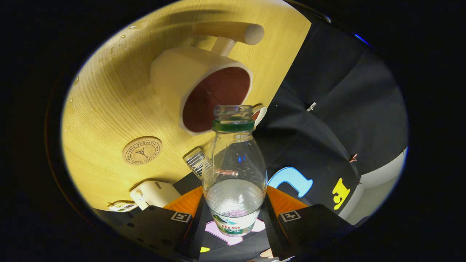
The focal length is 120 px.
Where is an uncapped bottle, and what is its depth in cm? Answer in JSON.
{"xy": [235, 171], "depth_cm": 8.7}
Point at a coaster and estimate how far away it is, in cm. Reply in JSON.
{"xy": [142, 151], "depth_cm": 19.6}
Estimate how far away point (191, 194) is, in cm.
10.8
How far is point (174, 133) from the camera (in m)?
0.26
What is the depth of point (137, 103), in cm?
12.4
